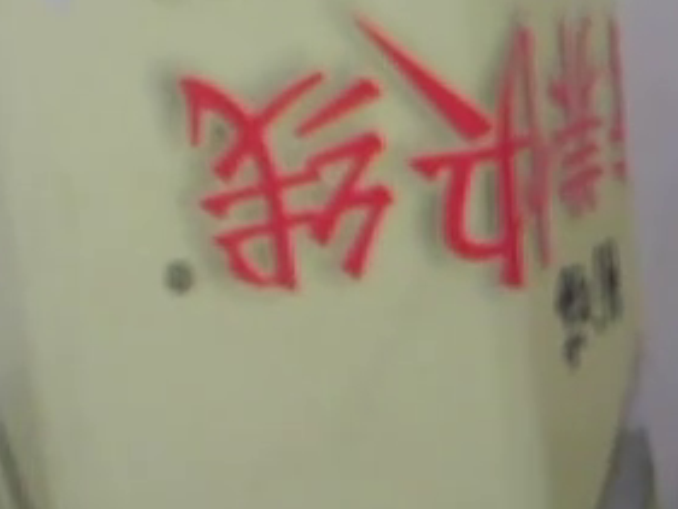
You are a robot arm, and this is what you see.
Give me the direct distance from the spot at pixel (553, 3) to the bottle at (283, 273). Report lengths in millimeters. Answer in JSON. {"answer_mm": 27}
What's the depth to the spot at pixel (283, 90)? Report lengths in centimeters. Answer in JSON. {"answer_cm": 7.9}
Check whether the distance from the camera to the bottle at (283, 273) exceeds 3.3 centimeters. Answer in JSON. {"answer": true}
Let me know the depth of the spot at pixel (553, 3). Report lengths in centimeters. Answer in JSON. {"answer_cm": 8.5}
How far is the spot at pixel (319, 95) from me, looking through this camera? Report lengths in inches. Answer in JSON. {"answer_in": 3.1}
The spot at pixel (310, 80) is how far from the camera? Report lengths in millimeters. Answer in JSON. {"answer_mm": 79}
